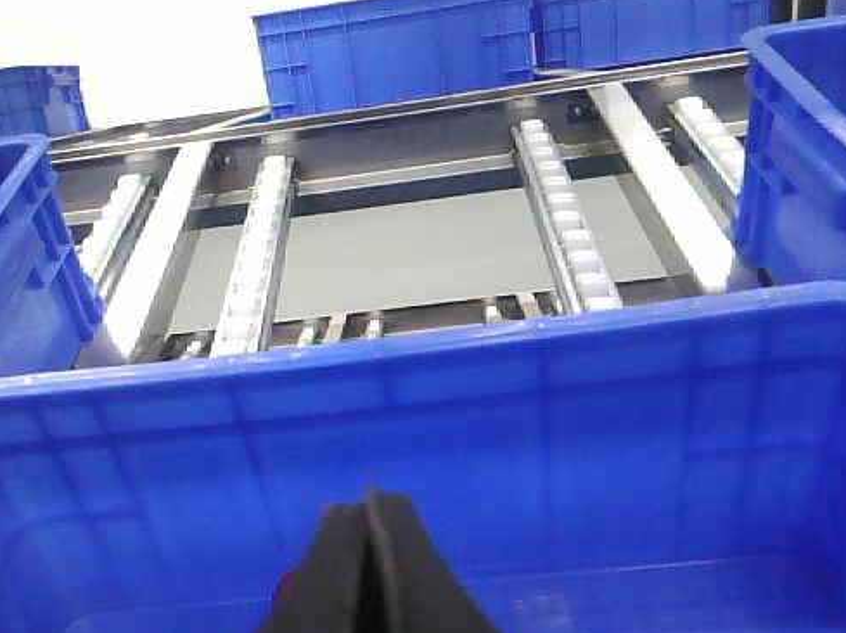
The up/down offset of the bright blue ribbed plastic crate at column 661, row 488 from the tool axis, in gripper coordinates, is 148 mm down.
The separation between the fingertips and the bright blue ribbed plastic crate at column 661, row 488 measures 339 mm.
